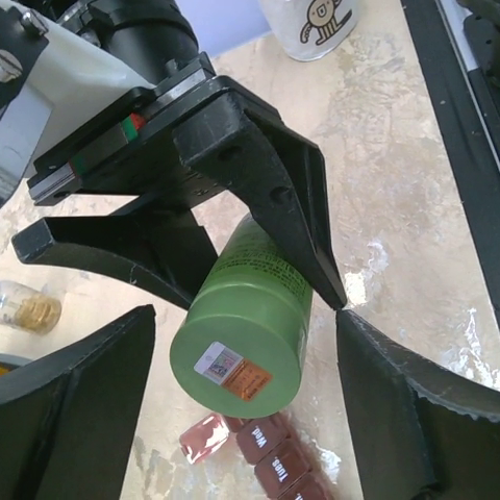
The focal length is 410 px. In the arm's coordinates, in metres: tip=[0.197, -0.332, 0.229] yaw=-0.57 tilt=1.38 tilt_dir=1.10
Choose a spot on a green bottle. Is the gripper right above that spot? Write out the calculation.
Green bottle: pixel (238, 348)
Going straight down, the gripper lands at: (244, 320)
Gap right in the picture ≈ -0.002 m
Gap up in the picture ≈ -0.011 m
Picture right, in the arm's axes = (cos(yaw), sin(yaw)) = (cos(-0.57), sin(-0.57)) = (0.842, -0.540)
Picture up, in the arm's axes = (-sin(yaw), cos(yaw)) = (0.540, 0.842)
Move = gap right × picture right + gap up × picture up = -0.002 × (0.842, -0.540) + (-0.011) × (0.540, 0.842) = (-0.008, -0.008) m
Goal = tip + move = (0.197, -0.332) + (-0.008, -0.008) = (0.189, -0.340) m
Distance to move = √((-0.008)² + (-0.008)²) = 0.011 m
Lined up (within 0.02 m)? 0.011 < 0.02, so yes
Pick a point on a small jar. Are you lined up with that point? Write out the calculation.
Small jar: pixel (6, 302)
Going straight down, the gripper lands at: (244, 320)
Gap right in the picture ≈ -0.385 m
Gap up in the picture ≈ 0.125 m
Picture right, in the arm's axes = (cos(yaw), sin(yaw)) = (cos(-0.57), sin(-0.57)) = (0.842, -0.540)
Picture up, in the arm's axes = (-sin(yaw), cos(yaw)) = (0.540, 0.842)
Move = gap right × picture right + gap up × picture up = -0.385 × (0.842, -0.540) + 0.125 × (0.540, 0.842) = (-0.257, 0.313) m
Goal = tip + move = (0.197, -0.332) + (-0.257, 0.313) = (-0.060, -0.019) m
Distance to move = √((-0.257)² + 0.313²) = 0.405 m
Lined up (within 0.02 m)? 0.405 ≥ 0.02, so no
